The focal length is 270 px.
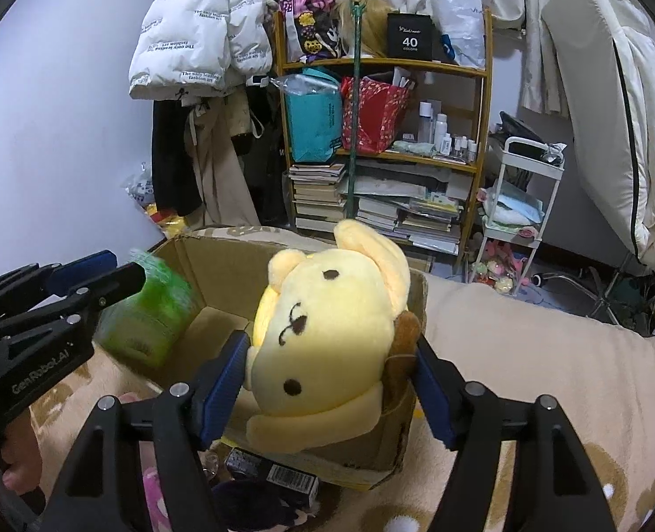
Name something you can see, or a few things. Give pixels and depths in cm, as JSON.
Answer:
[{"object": "yellow dog plush", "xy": [328, 342], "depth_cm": 9.3}]

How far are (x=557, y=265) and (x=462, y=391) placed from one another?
141.2 centimetres

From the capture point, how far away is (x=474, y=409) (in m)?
0.06

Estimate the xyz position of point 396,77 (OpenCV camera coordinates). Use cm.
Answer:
(21.0, -57.2, 66.7)

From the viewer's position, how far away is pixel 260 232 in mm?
483

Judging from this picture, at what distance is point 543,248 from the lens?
3.284 feet

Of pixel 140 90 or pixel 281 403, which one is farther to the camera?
pixel 140 90

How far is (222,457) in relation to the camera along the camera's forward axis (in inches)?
7.14

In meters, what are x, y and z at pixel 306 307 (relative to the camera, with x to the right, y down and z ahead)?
(-0.008, 0.016, 0.102)

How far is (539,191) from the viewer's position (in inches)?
30.87

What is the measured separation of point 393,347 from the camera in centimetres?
10.0

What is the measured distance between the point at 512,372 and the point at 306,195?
2.956ft

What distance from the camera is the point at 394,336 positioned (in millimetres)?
102

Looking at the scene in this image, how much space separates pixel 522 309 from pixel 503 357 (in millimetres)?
97

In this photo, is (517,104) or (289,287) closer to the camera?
(289,287)

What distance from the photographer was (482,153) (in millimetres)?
697

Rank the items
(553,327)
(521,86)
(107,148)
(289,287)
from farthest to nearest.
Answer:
(107,148), (521,86), (553,327), (289,287)

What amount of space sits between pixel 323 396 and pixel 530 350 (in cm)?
29.7
